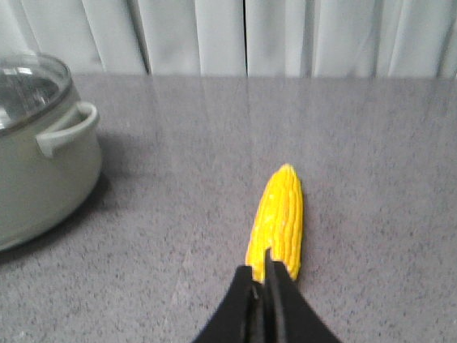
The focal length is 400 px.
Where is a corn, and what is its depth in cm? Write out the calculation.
Pixel: (279, 219)
Edges: (254, 222), (303, 225)
Span in pixels = √((303 − 254)² + (225 − 222)²) = 49 px
Real span ≈ 5.0 cm
Depth = focal length × real span ÷ span in pixels = 400 × 5.0 ÷ 49 = 40.8 cm
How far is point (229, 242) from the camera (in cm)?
42.9
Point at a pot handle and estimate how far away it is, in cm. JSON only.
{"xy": [66, 130], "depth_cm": 38.3}
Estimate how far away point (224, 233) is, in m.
0.440
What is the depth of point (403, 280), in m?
0.385
